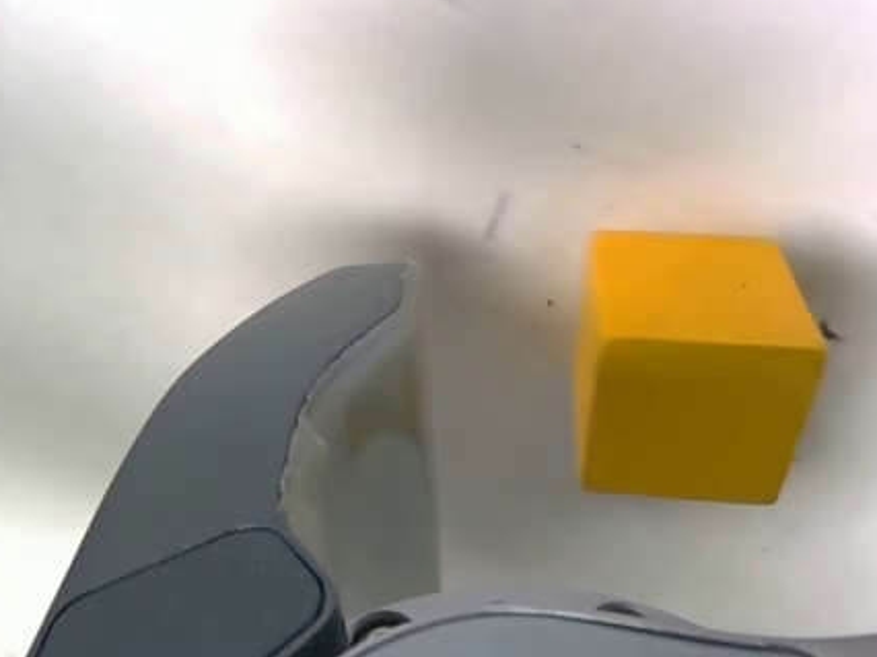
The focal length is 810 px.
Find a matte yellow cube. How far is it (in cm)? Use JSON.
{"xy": [700, 351], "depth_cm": 14.2}
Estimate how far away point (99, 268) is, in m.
0.197
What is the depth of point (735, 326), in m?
0.145
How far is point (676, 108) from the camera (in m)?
0.157
